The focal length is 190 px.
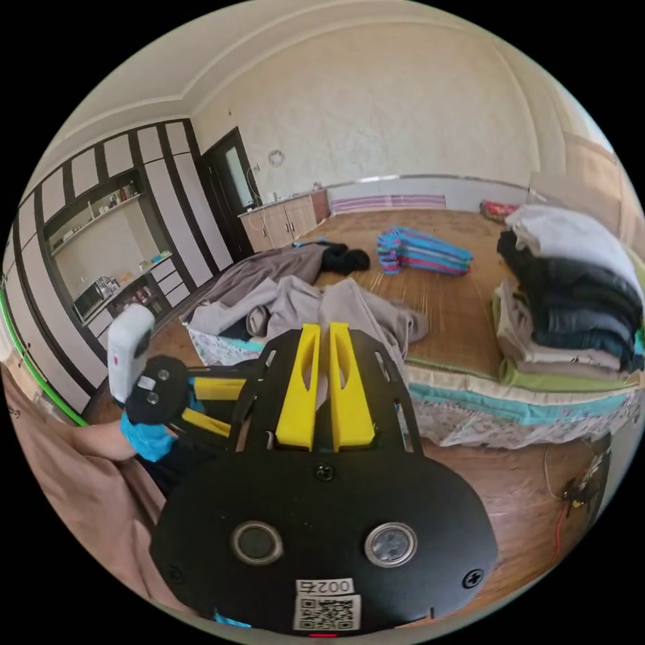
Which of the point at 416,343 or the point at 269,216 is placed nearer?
the point at 416,343

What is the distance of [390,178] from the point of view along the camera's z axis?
1.73 meters

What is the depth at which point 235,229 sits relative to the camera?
3.21 m

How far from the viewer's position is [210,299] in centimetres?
80.7

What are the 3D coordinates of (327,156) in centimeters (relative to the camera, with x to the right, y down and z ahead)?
(2.8, -209.4, 180.2)

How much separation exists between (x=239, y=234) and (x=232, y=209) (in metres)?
0.50

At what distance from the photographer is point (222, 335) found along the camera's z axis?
666 mm

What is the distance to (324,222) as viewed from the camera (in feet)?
6.47

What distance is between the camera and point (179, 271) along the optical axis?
255.3 cm

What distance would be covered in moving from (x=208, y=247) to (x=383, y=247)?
3.53 metres

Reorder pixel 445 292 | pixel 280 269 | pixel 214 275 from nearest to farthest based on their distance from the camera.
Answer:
pixel 445 292
pixel 280 269
pixel 214 275

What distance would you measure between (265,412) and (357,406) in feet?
0.12

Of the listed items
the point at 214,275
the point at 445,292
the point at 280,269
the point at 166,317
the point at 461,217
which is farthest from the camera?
the point at 214,275

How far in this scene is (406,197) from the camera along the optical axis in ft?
5.82

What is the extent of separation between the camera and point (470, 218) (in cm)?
129.1

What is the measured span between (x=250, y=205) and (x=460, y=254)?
3338 millimetres

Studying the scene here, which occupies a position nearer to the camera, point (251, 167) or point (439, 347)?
point (439, 347)

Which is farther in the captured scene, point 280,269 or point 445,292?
point 280,269

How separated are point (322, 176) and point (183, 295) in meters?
2.90

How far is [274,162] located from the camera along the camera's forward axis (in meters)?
2.08

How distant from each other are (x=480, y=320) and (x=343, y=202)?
231.6 centimetres

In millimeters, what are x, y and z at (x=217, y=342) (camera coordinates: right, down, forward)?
(-468, 85, 732)

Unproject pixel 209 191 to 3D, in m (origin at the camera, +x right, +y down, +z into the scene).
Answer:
(-2.196, -2.497, 2.642)
